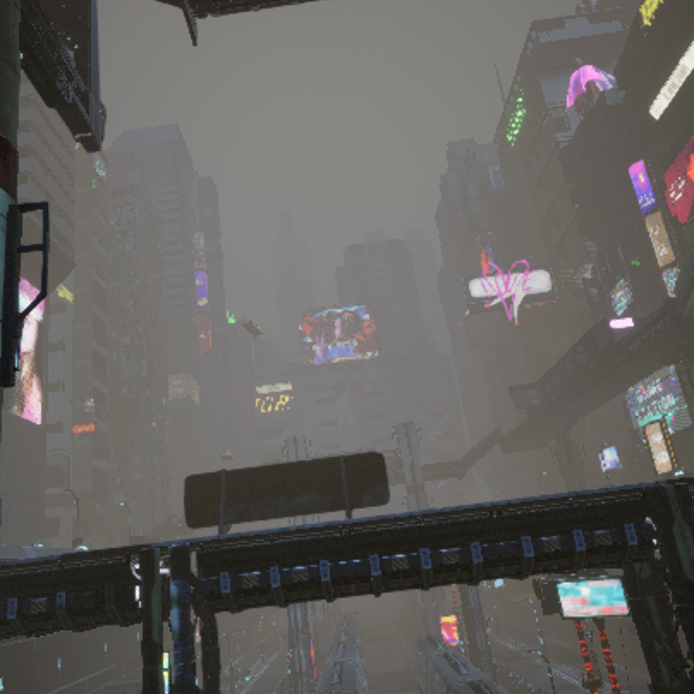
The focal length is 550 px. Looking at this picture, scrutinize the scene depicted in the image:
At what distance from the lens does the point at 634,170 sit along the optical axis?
5878 cm

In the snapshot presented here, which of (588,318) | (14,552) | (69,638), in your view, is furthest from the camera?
(588,318)

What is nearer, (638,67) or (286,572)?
(286,572)

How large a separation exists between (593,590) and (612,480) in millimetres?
61198

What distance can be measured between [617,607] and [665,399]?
39.6 m

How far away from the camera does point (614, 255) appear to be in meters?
62.4

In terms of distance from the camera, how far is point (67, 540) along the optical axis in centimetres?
6849

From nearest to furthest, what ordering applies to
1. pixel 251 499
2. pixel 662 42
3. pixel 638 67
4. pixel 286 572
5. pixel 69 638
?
pixel 286 572 < pixel 251 499 < pixel 69 638 < pixel 662 42 < pixel 638 67

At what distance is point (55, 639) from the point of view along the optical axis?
96.9 feet

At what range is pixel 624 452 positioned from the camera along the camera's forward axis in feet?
238

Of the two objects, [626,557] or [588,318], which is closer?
[626,557]

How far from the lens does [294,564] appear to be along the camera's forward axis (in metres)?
14.6

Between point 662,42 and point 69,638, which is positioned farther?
point 662,42

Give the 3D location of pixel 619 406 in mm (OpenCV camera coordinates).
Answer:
(35160, 8299, 72909)

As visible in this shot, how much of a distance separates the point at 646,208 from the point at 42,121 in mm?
61483

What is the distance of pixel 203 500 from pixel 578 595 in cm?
1537

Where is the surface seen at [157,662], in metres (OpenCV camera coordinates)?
(-4.93, 8.21, 13.15)

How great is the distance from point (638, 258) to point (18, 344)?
6343 cm

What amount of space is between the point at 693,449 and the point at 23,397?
64850 mm

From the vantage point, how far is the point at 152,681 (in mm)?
13025

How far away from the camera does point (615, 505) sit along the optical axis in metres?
14.3

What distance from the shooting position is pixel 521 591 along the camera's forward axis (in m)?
71.0

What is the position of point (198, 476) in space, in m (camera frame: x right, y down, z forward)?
(-5.77, 5.12, 20.49)
